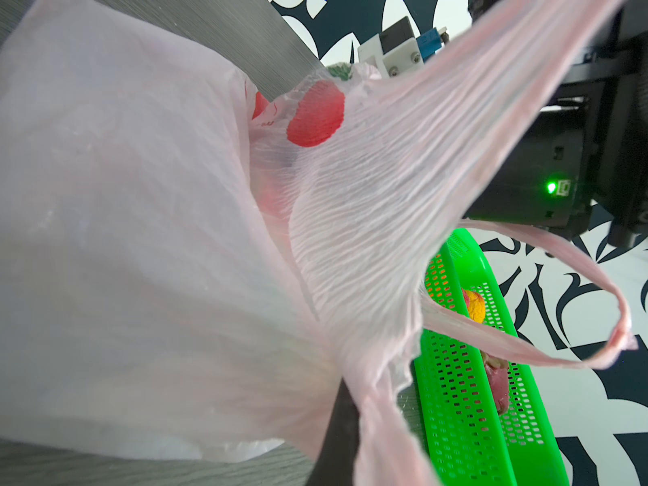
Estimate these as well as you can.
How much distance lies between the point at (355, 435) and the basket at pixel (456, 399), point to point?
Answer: 0.295m
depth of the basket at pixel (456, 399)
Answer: 0.294m
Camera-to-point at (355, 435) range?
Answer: 0.066m
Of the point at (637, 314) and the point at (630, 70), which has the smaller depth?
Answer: The point at (630, 70)
